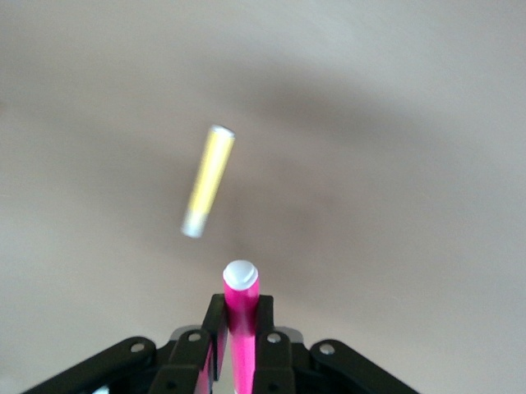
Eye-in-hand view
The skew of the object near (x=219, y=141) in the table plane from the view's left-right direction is 69 degrees.
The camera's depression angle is 64 degrees.
